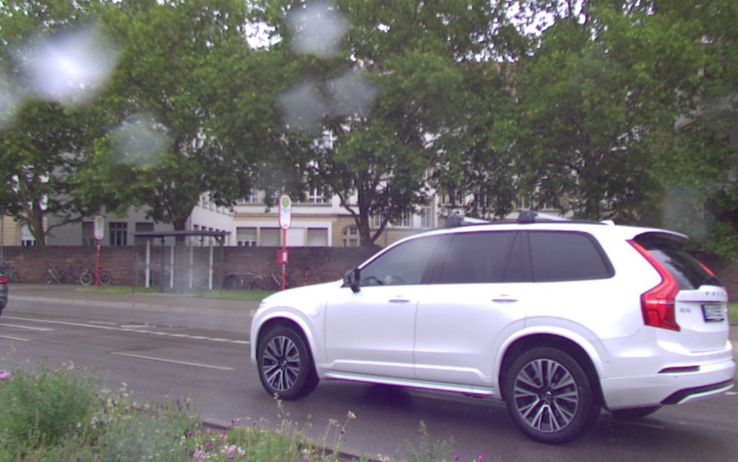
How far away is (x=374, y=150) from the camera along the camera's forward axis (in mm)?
30834

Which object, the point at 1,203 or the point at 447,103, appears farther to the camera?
the point at 1,203

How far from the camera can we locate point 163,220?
153 feet

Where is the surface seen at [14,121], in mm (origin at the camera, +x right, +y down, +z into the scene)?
(-17095, -5116, 36099)

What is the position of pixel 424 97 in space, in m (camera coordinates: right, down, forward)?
(2.22, -5.22, 29.78)

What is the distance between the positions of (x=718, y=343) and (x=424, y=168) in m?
25.9

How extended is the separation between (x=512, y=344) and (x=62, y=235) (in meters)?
54.6

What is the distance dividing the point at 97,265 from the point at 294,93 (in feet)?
55.3

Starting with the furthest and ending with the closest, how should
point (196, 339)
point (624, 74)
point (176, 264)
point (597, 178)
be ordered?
1. point (176, 264)
2. point (597, 178)
3. point (624, 74)
4. point (196, 339)

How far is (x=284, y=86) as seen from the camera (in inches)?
1283

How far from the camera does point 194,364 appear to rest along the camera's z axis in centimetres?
1103

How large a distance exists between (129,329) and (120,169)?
17.4 metres

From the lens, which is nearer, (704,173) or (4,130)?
(704,173)

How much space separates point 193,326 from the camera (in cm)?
1967

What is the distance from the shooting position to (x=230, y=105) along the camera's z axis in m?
33.6

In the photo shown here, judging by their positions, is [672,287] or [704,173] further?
[704,173]

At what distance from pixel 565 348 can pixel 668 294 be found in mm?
848

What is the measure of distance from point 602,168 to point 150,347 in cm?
2678

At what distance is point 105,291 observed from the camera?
1434 inches

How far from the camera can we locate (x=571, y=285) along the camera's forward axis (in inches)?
226

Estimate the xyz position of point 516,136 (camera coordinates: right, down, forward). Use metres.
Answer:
(6.08, -3.76, 30.54)

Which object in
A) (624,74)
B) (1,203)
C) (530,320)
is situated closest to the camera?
(530,320)

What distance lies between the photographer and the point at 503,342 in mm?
5988
